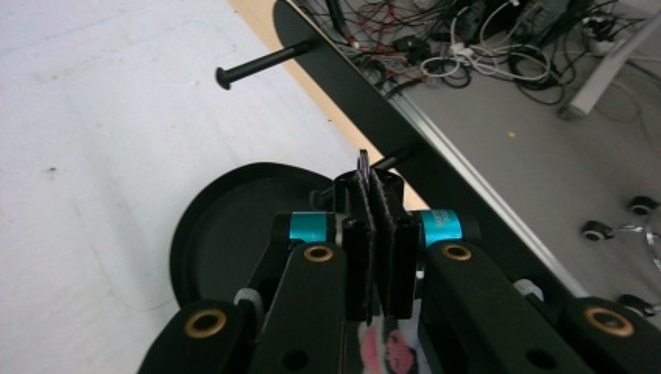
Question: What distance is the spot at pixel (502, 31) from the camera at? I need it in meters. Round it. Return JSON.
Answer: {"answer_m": 1.48}

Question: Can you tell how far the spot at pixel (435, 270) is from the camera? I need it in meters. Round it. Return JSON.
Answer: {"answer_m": 0.07}

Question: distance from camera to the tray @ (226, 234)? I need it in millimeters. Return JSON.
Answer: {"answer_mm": 293}

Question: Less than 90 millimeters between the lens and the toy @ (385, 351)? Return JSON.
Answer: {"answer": false}

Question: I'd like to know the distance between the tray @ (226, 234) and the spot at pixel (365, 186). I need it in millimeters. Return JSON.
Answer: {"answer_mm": 215}

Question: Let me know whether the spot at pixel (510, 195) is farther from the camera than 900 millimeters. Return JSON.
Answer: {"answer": true}

